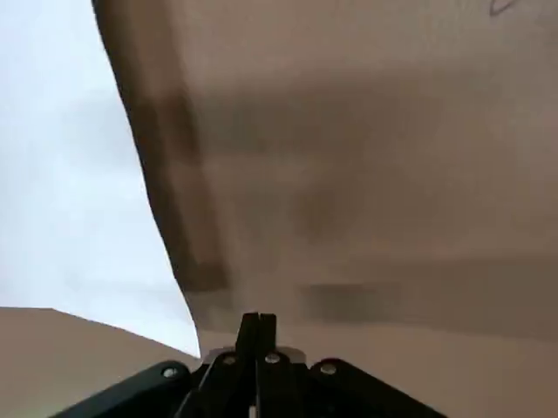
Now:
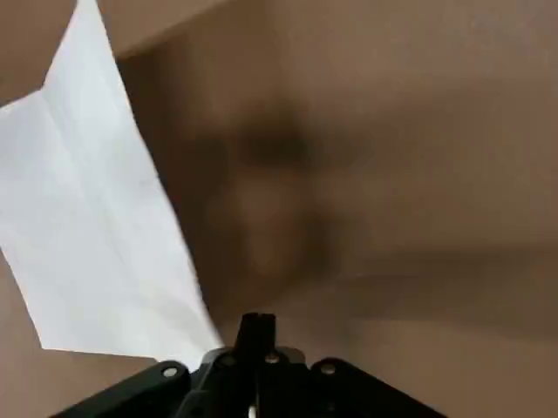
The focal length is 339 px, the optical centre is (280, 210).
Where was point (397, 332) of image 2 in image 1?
[285, 279]
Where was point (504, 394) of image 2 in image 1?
[373, 335]
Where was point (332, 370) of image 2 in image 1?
on the gripper
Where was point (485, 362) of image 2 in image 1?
[359, 307]
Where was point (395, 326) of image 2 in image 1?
[283, 274]
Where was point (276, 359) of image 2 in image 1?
on the gripper
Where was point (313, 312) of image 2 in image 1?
[209, 259]
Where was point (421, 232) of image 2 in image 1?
[308, 181]
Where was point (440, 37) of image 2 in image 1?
out of view
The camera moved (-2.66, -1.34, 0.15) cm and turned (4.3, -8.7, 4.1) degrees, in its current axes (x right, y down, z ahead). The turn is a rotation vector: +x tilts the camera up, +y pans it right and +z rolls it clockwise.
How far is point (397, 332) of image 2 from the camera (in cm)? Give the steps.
In image 1: (285, 279)
Lens distortion: small
With the camera's turn undone = (285, 279) rotated by (-4.3, 8.7, -4.1) degrees = (344, 305)
Disparity in x = 344 - 397 = -53 px
Pixels from centre = 344 - 280 = 64 px
Depth = (focal length * move right - pixels from centre * move ahead) / disparity = (339 * (-2.66) - 64 * 0.15) / (-53) = (-901.74 - 9.6) / (-53) = -911.34 / (-53) = 17.2 cm
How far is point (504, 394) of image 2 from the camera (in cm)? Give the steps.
In image 1: (373, 335)
Lens distortion: small
With the camera's turn undone = (373, 335) rotated by (-4.3, 8.7, -4.1) degrees = (446, 364)
Disparity in x = 446 - 504 = -58 px
Pixels from centre = 446 - 280 = 166 px
Depth = (focal length * move right - pixels from centre * move ahead) / disparity = (339 * (-2.66) - 166 * 0.15) / (-58) = (-901.74 - 24.9) / (-58) = -926.64 / (-58) = 16.0 cm
